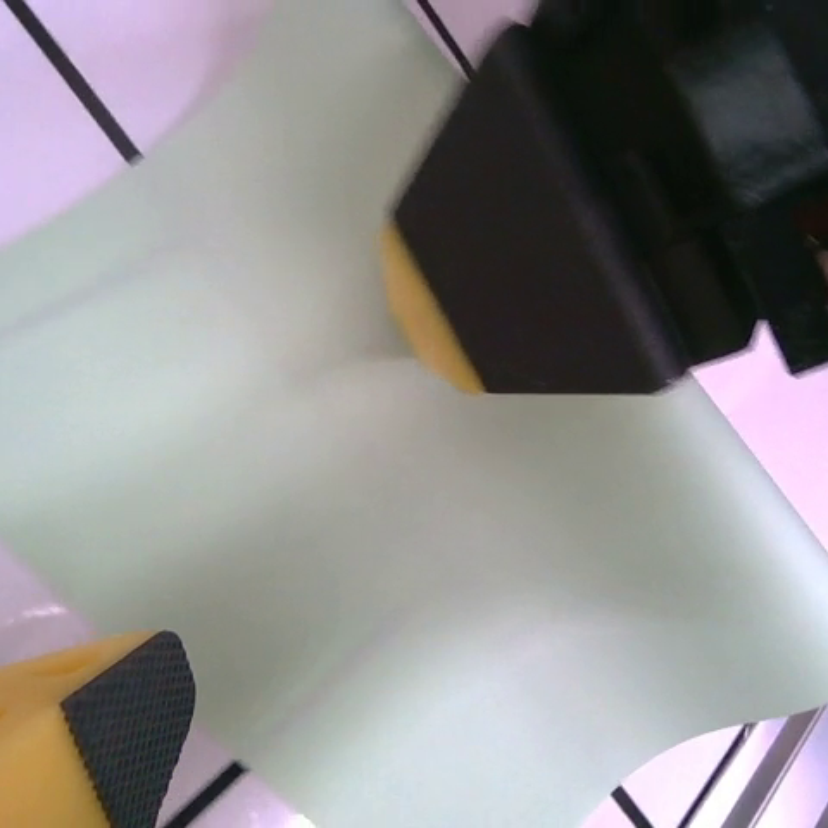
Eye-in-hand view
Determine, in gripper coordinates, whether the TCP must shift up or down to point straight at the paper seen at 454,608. down
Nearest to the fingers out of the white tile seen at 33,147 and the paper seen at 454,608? the paper
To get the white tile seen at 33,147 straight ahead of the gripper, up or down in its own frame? up
